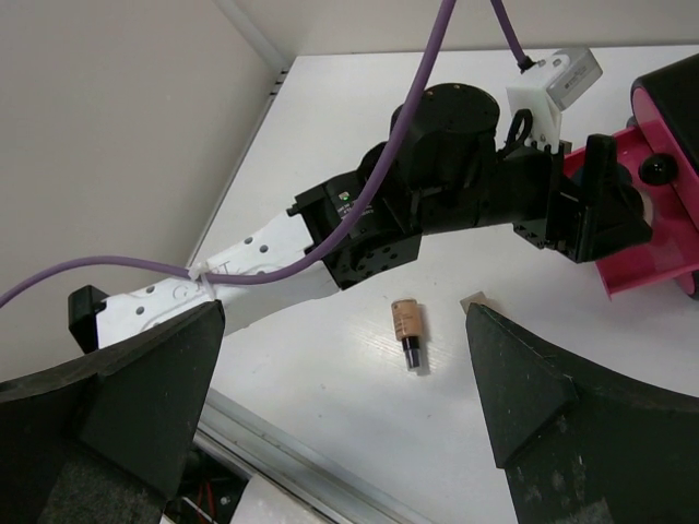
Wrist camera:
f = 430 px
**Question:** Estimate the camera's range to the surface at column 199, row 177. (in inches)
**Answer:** 35.1 inches

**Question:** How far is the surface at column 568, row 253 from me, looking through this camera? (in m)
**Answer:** 0.356 metres

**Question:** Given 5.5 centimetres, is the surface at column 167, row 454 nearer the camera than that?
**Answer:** No

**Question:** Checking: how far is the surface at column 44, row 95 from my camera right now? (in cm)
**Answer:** 64.5 centimetres

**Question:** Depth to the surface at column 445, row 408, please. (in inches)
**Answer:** 21.4 inches

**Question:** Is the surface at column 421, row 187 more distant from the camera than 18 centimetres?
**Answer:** Yes

